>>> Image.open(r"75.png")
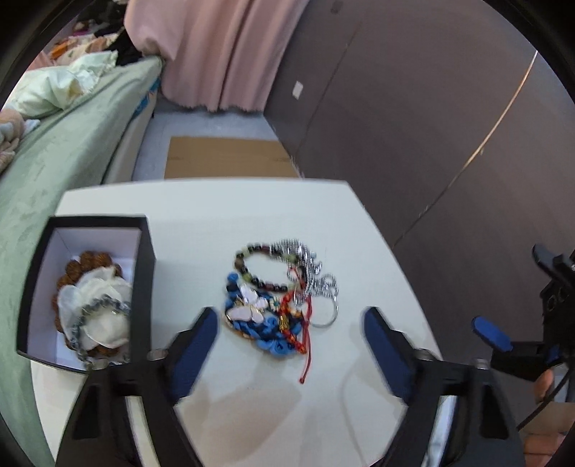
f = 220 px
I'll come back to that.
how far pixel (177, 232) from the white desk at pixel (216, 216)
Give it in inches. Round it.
2
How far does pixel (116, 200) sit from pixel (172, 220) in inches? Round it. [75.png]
3
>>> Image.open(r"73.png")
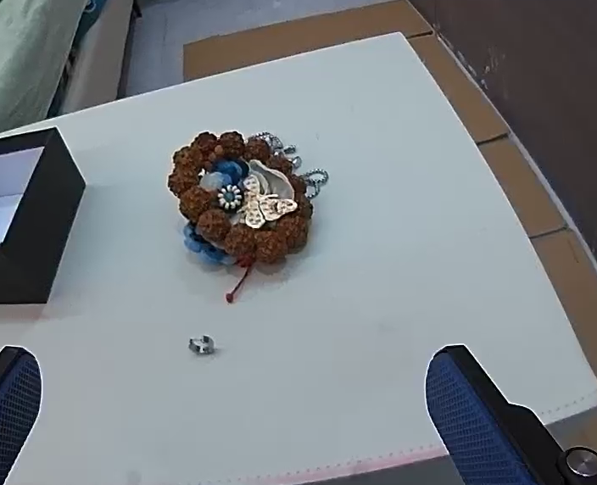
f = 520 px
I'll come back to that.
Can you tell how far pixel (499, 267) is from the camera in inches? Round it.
11
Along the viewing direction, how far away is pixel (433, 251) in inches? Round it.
12
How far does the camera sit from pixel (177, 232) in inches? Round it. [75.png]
8
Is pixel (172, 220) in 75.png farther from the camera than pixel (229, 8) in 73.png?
no
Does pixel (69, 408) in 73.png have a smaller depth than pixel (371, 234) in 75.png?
yes
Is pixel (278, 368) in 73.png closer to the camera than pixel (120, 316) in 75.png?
no
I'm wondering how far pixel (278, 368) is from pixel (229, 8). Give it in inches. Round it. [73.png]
61
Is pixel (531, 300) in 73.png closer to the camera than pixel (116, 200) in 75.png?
no
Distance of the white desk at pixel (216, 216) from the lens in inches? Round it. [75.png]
9
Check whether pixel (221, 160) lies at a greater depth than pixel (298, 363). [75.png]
yes
